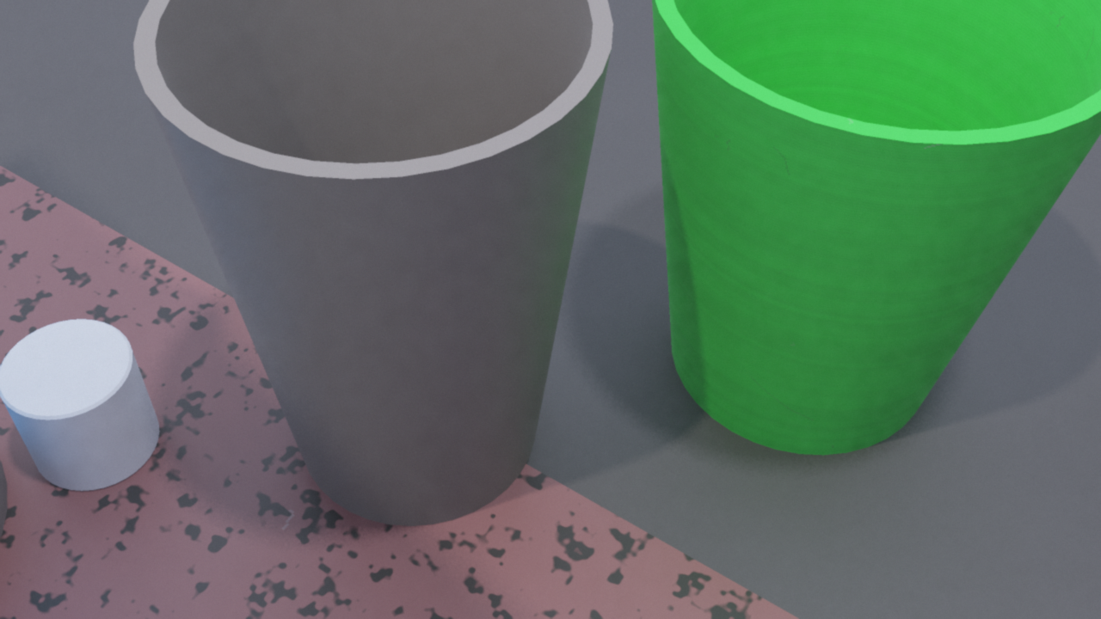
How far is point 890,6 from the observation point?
240 mm

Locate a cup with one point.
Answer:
(390, 256)

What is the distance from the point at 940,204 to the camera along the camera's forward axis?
183 mm

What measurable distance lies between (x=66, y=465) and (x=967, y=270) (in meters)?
0.169

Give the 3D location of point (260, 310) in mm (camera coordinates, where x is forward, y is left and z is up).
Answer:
(188, 45, 0)

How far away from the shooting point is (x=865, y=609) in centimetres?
22.5

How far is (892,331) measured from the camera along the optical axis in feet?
0.695

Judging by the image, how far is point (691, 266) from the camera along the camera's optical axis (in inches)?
8.88

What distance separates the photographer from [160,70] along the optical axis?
17.1cm

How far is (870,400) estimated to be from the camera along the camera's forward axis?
0.232 metres

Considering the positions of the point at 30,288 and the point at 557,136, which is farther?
the point at 30,288

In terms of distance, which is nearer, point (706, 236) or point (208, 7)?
point (208, 7)

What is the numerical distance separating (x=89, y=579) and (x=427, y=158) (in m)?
0.121

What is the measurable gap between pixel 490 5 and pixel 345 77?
0.102 feet

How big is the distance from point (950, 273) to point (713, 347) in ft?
0.169

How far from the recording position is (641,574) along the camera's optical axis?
0.747 feet

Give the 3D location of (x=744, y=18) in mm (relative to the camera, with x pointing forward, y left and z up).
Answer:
(238, -38, 58)

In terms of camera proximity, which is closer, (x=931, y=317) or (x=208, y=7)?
(x=208, y=7)
